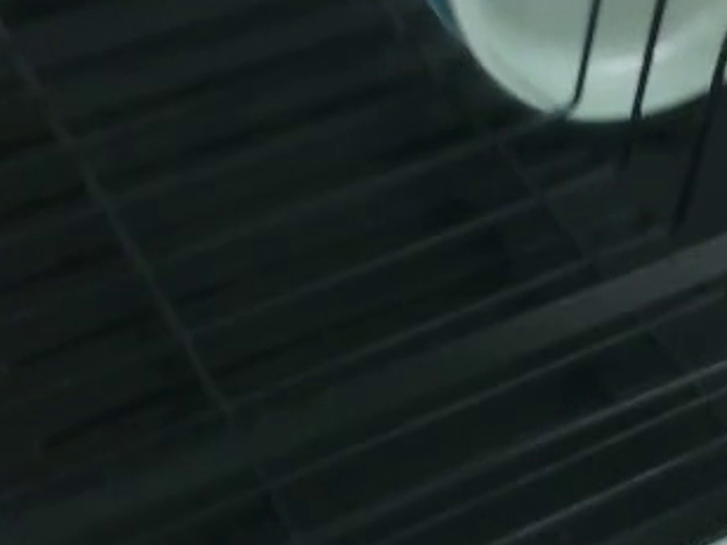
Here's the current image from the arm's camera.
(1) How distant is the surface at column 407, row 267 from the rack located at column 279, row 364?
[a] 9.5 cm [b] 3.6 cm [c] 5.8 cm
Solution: [c] 5.8 cm
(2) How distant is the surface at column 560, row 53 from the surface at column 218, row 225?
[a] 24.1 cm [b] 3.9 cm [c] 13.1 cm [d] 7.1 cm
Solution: [c] 13.1 cm
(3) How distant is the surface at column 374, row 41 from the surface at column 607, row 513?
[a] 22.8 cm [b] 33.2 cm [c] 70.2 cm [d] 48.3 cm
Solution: [a] 22.8 cm
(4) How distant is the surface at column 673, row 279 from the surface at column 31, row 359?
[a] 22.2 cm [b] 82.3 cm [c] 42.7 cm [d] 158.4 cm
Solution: [a] 22.2 cm
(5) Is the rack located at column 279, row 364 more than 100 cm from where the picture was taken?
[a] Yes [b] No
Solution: [b] No
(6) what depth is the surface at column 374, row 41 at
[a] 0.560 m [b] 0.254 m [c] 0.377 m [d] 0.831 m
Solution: [a] 0.560 m
